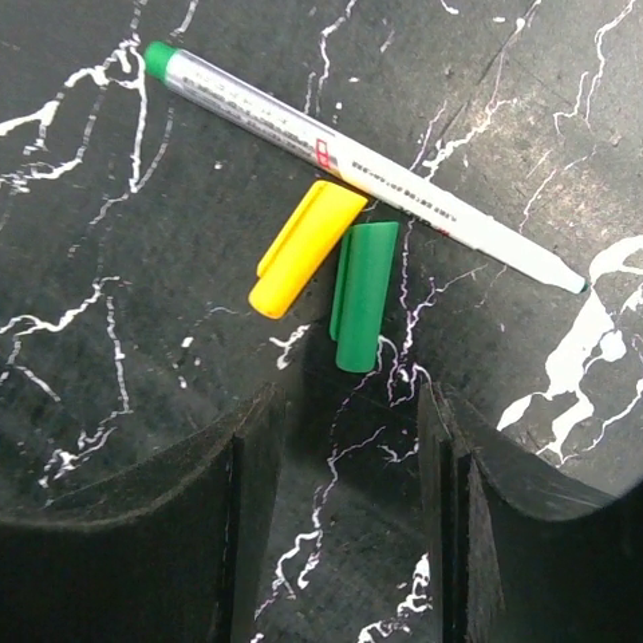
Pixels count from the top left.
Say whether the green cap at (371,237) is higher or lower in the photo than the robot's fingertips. The green cap at (371,237) is higher in the photo.
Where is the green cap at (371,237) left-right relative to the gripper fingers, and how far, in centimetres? About 0.6 cm right, I think.
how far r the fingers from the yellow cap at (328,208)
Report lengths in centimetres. 4.9 cm.
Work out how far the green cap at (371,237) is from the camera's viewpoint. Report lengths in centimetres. 15.1 cm or so.
